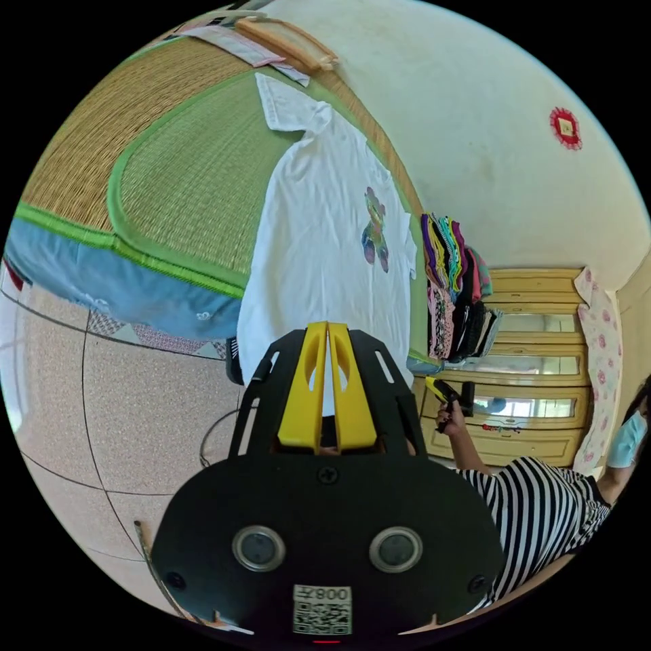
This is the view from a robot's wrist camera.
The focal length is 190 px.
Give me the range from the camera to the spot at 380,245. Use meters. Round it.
Roughly 0.65 m
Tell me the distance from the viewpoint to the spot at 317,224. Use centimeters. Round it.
Roughly 40 cm
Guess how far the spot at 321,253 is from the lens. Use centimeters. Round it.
Roughly 41 cm
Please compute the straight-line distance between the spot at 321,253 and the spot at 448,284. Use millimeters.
Roughly 1420 mm
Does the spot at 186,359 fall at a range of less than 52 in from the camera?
Yes
